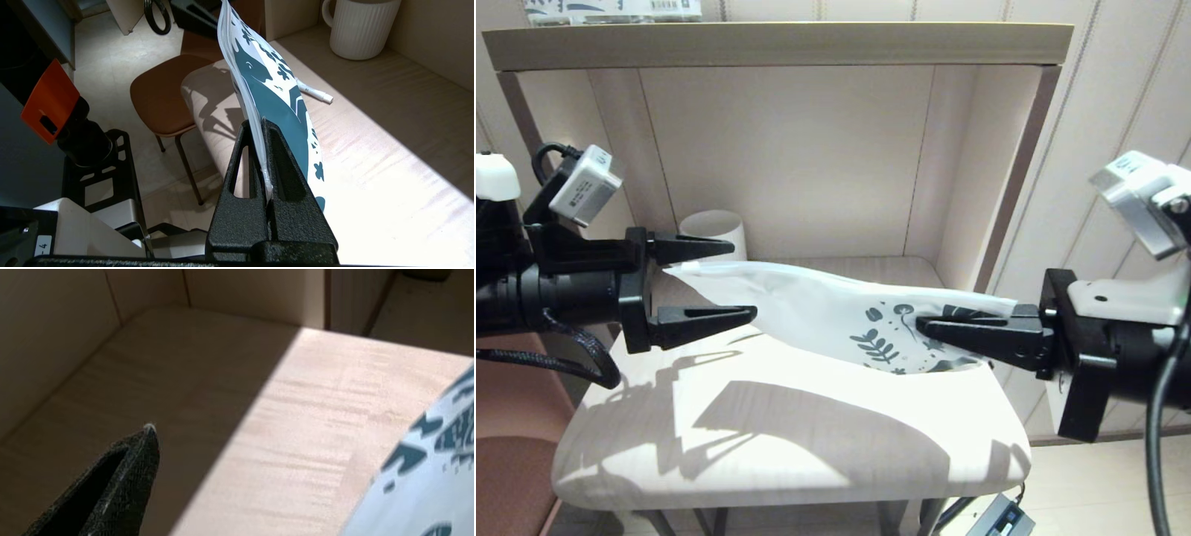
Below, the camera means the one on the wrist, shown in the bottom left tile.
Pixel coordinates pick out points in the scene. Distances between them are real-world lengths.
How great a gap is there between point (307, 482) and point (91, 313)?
233 millimetres

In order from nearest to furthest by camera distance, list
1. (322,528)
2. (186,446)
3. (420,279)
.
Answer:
(322,528) → (186,446) → (420,279)

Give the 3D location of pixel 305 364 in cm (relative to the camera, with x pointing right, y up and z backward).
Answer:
(5.4, 2.9, -41.2)

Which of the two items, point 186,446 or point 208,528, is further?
point 186,446

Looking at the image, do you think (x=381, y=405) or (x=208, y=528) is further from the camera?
(x=381, y=405)

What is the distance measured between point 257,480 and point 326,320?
175 mm

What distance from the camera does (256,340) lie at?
0.444 meters

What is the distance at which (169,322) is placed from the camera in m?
0.478

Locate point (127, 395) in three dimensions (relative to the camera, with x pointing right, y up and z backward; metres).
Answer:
(-0.079, 0.004, -0.407)

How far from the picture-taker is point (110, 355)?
448 millimetres

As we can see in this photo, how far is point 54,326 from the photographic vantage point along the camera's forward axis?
0.412m

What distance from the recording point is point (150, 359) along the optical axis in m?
0.439

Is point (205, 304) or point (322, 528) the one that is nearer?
point (322, 528)

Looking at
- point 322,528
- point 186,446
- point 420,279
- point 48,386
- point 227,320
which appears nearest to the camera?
point 322,528

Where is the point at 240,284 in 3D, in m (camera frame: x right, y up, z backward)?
(0.005, 0.097, -0.456)

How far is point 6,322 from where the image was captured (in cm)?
37.4

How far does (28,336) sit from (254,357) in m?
0.160

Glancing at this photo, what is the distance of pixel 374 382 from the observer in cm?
38.6

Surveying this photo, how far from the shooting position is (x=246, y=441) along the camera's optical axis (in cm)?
35.4

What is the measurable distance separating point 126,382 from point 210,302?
11.4 cm

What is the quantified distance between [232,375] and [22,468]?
15.8 cm

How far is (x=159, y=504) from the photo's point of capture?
322 millimetres

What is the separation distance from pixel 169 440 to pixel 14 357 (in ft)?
0.388
